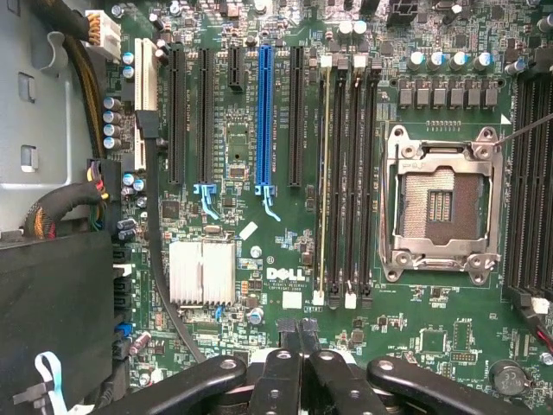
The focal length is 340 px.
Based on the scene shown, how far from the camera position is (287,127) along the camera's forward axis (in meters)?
0.229

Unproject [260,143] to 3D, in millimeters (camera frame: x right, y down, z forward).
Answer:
(-10, -45, 224)

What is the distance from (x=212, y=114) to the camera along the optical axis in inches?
9.10

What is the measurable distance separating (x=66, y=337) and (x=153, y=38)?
197mm

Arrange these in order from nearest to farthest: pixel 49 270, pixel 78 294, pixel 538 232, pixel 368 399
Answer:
pixel 368 399
pixel 49 270
pixel 78 294
pixel 538 232

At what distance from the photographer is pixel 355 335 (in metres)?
0.234

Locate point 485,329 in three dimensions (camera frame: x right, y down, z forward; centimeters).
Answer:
(14.1, 7.9, 22.6)

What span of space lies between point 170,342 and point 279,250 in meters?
0.107

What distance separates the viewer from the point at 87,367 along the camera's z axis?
0.200m

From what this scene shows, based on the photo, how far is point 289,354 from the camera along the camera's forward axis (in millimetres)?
112

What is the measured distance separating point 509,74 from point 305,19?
0.444ft

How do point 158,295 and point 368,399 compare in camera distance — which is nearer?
point 368,399

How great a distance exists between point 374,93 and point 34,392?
0.243 m

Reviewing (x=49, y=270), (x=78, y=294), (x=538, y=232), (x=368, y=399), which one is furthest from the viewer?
(x=538, y=232)

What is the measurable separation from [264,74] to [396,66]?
86 mm

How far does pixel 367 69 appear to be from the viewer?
21.7cm

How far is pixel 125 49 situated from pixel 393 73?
0.184 m

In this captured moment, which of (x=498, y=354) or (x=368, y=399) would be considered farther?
(x=498, y=354)

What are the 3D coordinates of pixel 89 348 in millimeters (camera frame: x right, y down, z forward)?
(-111, 82, 201)

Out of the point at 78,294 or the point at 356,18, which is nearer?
the point at 78,294

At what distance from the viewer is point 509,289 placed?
0.217 metres

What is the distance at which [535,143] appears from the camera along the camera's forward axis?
0.213 metres

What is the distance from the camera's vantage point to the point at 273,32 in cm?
22.6
